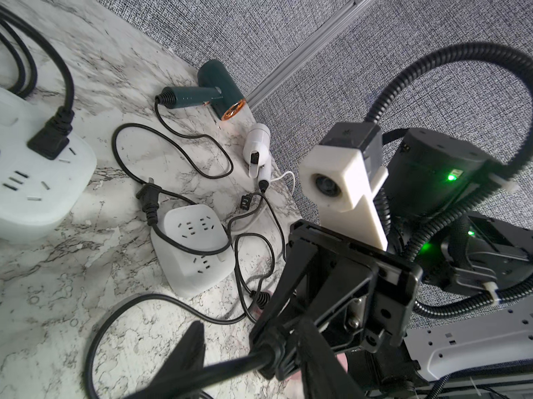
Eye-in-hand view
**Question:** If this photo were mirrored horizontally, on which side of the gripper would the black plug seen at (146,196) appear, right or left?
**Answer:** right

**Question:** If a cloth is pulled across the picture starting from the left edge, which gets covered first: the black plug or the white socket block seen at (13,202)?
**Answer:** the white socket block

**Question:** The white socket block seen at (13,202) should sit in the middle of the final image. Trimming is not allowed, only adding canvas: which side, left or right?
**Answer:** left

